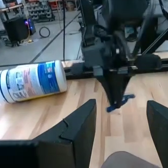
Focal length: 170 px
fingertip plane to the stick at 121,101 ... 21cm.
